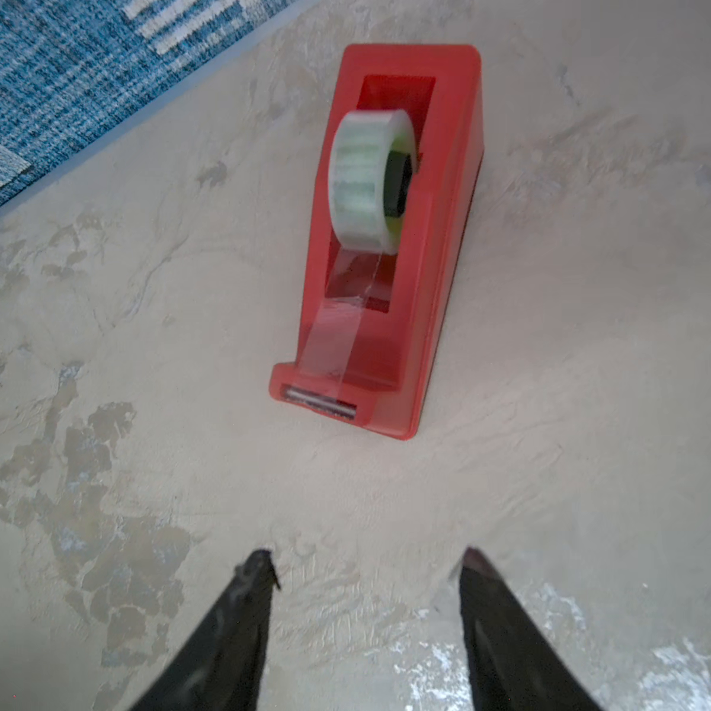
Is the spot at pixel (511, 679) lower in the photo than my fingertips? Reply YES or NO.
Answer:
YES
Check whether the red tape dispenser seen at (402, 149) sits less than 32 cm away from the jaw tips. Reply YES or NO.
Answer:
YES
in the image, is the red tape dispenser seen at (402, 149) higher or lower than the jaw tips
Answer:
higher
